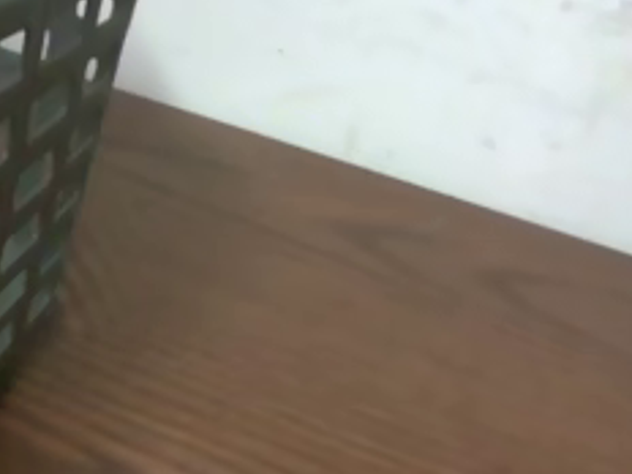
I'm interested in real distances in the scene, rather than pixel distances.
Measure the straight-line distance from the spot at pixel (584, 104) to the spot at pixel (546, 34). about 5.2 centimeters
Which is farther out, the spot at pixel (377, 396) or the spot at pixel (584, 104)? the spot at pixel (584, 104)
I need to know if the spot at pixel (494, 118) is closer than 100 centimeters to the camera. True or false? true
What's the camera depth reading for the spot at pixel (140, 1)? about 61.5 centimeters
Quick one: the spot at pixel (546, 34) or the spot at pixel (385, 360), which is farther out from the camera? the spot at pixel (546, 34)
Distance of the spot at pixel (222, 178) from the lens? about 56.0 centimeters
